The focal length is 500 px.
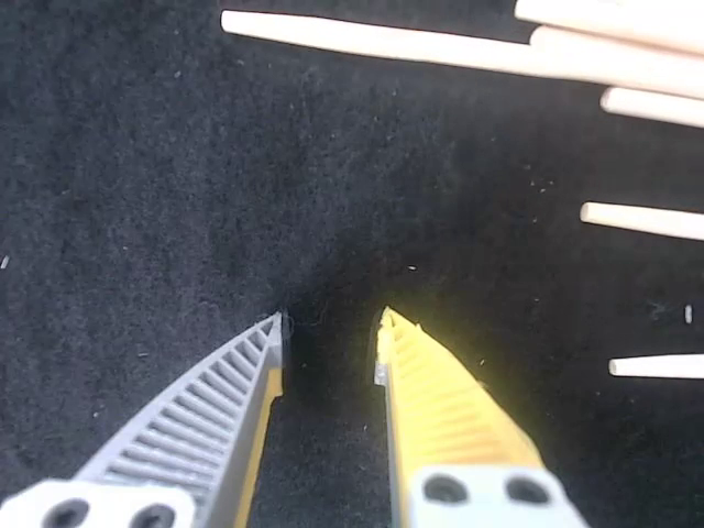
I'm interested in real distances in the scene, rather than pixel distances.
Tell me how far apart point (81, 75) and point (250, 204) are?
0.039 meters

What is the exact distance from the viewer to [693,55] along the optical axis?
89mm

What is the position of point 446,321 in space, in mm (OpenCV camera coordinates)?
(19, 12, 101)

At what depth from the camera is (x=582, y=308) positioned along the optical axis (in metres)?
0.099

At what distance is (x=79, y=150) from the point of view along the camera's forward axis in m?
0.096

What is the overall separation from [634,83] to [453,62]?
0.107 feet

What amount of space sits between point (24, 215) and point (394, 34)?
0.080 m

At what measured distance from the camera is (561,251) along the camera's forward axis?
0.097m

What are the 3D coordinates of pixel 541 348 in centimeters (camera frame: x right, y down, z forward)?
(3.8, 1.7, 10.1)

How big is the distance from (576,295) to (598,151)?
28 mm

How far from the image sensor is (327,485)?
0.359 feet

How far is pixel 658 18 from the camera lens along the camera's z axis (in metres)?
0.087

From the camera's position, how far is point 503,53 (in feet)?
0.295

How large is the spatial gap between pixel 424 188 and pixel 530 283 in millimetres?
28

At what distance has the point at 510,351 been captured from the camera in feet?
0.333

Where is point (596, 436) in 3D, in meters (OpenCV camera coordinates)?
(0.052, 0.036, 0.105)

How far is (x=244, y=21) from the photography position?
9.0 cm

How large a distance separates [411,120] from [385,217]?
0.061ft
